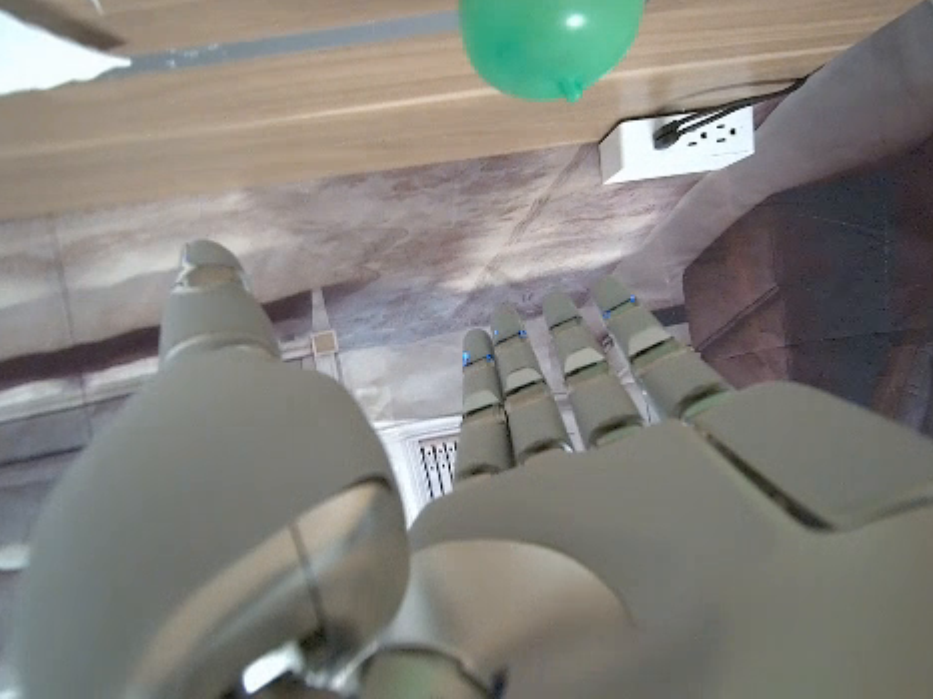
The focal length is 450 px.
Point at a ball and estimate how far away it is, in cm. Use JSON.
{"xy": [553, 27], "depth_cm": 15.6}
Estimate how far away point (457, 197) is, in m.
0.527
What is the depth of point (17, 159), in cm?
37.1
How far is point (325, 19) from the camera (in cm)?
24.4
